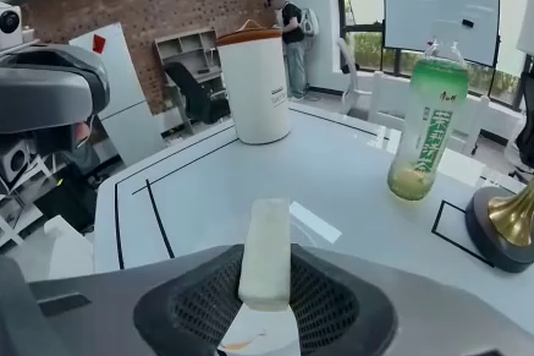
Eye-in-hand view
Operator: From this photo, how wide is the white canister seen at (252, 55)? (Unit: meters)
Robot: 0.114 meters
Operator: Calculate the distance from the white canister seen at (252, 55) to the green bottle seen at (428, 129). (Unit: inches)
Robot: 11.0 inches
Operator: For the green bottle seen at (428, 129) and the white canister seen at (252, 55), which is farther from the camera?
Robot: the white canister
